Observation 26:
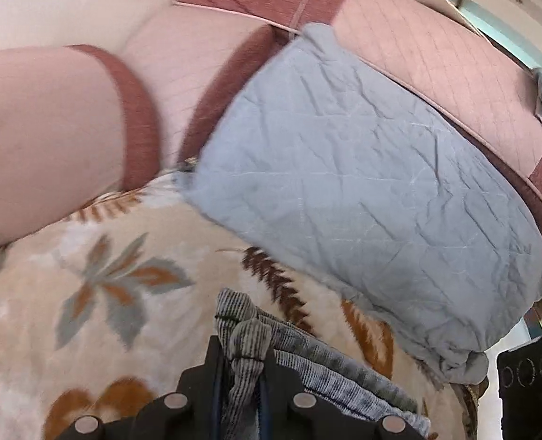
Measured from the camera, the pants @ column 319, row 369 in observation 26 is 119 mm away.
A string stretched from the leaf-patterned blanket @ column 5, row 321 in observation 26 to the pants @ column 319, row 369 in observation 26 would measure 261 mm.
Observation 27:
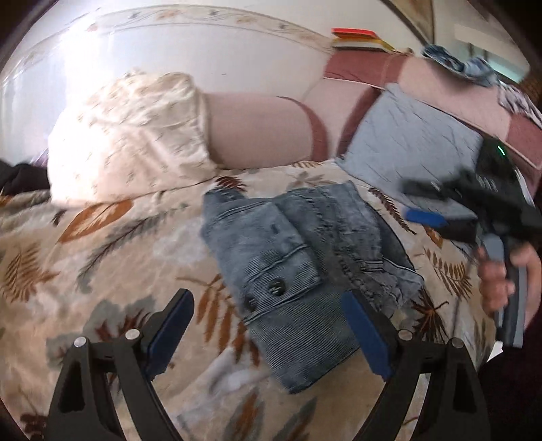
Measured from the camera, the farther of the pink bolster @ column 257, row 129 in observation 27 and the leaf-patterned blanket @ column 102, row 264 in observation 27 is the pink bolster.
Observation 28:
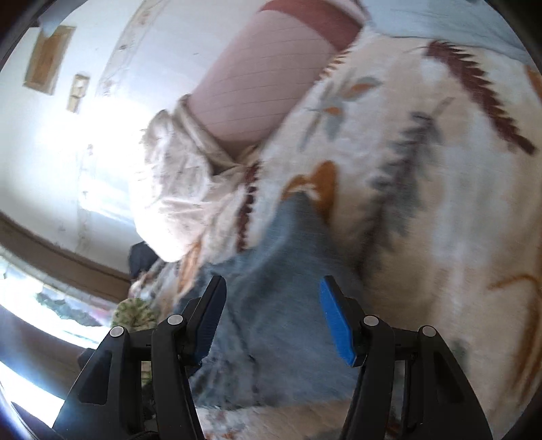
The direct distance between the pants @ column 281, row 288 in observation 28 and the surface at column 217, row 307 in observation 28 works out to 75 mm.
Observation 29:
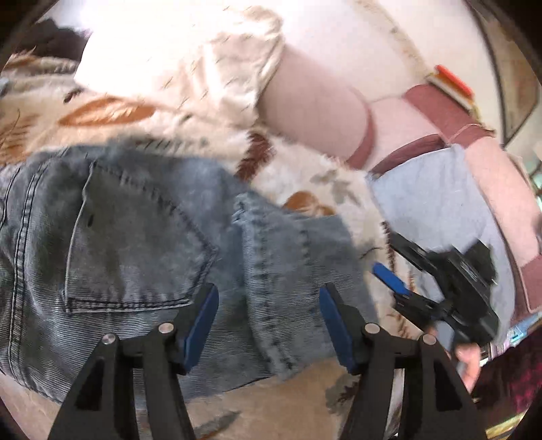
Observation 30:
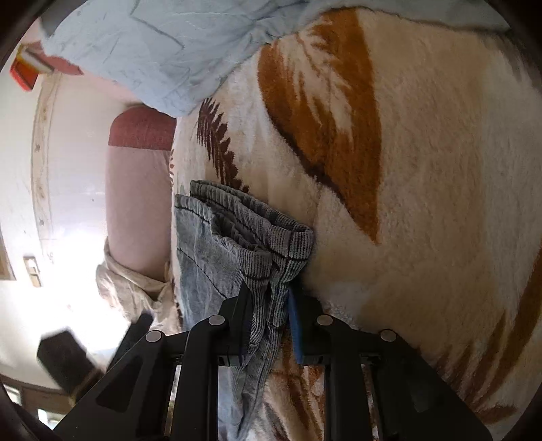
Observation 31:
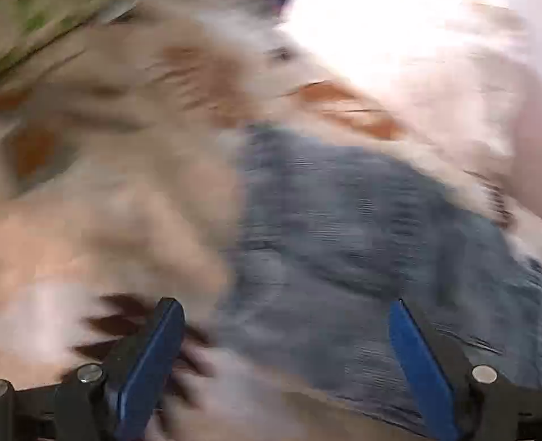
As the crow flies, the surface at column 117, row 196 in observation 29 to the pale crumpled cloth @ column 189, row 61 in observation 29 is 261 mm.
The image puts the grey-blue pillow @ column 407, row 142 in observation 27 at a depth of 467 mm.
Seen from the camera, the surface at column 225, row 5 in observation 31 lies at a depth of 395 mm.
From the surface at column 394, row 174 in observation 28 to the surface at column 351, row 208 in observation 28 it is 53 mm.
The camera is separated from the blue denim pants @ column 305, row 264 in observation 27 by 158 mm.
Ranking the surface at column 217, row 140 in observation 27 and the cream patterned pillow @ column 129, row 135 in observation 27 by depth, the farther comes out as the surface at column 217, row 140 in observation 27.
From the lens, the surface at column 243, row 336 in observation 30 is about 74 mm away.
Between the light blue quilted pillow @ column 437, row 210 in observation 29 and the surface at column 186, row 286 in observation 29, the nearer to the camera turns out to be the surface at column 186, row 286 in observation 29.
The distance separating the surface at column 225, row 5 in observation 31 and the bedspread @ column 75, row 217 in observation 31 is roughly 373 mm.
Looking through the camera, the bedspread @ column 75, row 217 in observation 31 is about 152 mm away.
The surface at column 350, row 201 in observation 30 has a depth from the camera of 82 mm.
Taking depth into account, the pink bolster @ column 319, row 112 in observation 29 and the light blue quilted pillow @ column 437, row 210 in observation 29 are 427 mm apart.
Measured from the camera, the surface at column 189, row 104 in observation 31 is 253 mm away.
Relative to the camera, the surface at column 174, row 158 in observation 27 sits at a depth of 343 mm.
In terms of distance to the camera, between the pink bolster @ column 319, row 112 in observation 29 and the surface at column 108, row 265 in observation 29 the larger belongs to the pink bolster @ column 319, row 112 in observation 29.
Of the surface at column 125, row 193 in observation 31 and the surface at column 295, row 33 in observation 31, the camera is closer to the surface at column 125, row 193 in observation 31.
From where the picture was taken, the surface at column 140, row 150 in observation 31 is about 201 mm away.
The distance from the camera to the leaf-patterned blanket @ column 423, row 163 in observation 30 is 55 mm.
